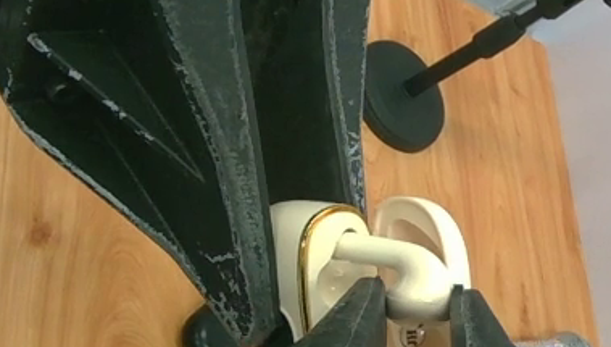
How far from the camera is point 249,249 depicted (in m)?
0.15

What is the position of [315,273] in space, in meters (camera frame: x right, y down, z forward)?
(0.002, 0.021, 0.147)

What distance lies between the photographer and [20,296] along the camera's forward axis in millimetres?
410

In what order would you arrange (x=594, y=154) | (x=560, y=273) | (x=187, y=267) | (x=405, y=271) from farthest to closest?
(x=594, y=154) > (x=560, y=273) > (x=187, y=267) > (x=405, y=271)

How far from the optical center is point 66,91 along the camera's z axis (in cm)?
17.3

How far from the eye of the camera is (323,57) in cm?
15.8

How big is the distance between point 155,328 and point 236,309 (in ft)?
1.01

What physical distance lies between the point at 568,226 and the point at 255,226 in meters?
0.70

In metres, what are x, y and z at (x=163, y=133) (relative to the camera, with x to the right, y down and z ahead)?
(-0.029, -0.008, 0.155)

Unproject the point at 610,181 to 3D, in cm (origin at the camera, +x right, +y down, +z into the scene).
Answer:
(35.8, 0.8, 76.8)

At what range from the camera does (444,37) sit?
2.442ft

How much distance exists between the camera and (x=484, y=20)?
81.3 centimetres

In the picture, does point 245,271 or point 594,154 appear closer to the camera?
point 245,271

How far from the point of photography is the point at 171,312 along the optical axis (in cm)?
45.7

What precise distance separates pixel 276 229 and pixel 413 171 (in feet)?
1.64

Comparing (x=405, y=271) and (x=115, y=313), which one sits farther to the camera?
(x=115, y=313)

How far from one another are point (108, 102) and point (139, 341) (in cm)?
31.0

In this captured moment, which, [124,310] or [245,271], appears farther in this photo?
[124,310]

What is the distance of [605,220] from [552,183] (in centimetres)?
7.6

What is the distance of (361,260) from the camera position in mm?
148

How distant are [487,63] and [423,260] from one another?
2.250 feet

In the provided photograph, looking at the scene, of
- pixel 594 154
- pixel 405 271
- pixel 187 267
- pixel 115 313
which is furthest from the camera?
pixel 594 154

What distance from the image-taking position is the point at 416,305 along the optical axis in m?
0.14
